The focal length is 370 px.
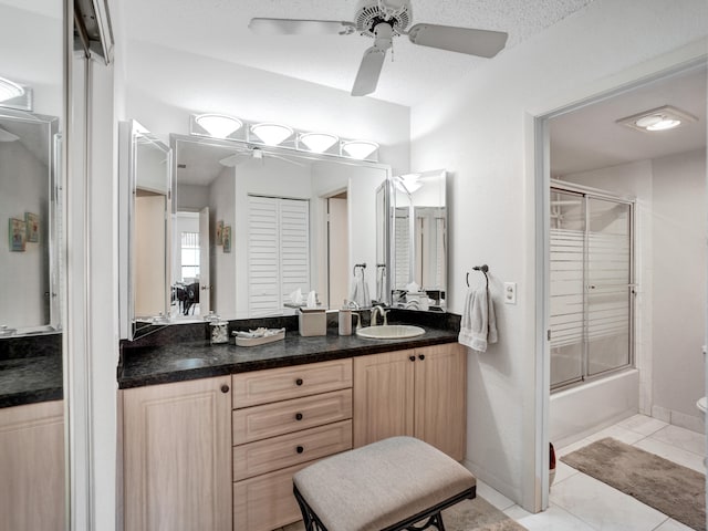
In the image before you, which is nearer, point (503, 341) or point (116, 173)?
point (116, 173)

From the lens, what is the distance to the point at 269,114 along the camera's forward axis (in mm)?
2299

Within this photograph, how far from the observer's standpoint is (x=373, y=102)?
8.66 feet

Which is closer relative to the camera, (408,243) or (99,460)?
(99,460)

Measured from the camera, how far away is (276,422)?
1.72m

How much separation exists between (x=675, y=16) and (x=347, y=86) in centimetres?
166

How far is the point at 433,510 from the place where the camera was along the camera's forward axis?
1.31 meters

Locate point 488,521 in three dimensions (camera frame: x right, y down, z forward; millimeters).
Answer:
(675, 1287, 1867)

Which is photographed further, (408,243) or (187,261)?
(408,243)

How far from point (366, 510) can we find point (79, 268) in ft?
4.03

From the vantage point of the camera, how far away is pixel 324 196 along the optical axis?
2467mm

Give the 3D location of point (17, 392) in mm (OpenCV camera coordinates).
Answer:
(-525, 197, 579)

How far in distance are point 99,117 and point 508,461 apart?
2530 millimetres

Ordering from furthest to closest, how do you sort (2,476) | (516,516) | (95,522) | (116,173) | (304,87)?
(304,87)
(516,516)
(116,173)
(95,522)
(2,476)

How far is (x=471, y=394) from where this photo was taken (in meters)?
2.31

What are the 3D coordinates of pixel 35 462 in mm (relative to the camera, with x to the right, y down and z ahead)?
(-572, 355, 668)

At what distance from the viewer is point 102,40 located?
128 centimetres

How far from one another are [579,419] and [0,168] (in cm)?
342

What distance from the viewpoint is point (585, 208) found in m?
3.19

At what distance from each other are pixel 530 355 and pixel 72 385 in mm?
1937

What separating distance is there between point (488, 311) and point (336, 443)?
107 centimetres

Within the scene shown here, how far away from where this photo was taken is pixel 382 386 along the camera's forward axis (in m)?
2.00

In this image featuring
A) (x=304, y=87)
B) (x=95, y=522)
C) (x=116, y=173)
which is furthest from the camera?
(x=304, y=87)
